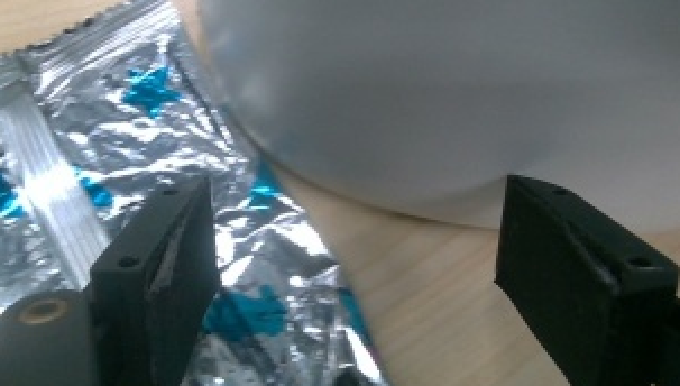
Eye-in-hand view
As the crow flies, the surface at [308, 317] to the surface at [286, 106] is 0.050 metres.
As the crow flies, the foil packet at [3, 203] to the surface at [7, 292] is 0.022 metres.
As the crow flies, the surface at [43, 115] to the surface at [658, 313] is 0.133 metres.
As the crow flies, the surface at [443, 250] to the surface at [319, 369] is 0.046 metres.
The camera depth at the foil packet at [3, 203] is 0.106 metres.
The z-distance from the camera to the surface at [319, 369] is 0.109 metres.
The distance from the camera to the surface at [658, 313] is 0.070 metres.
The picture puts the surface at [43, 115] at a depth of 0.117 metres.
